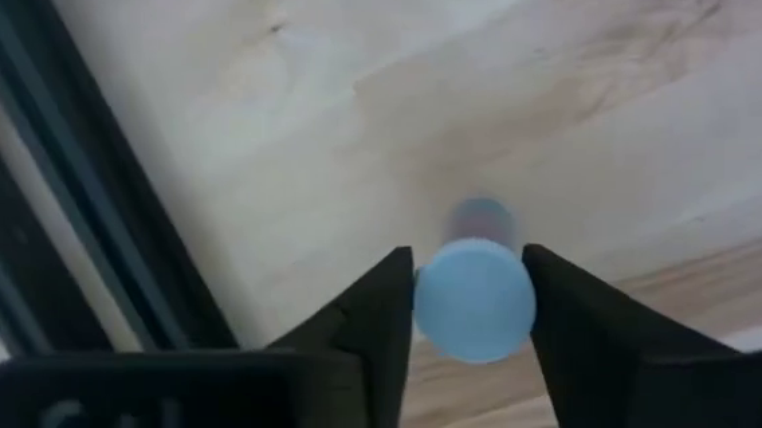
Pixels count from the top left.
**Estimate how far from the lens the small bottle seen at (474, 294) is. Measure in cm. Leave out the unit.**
9.1

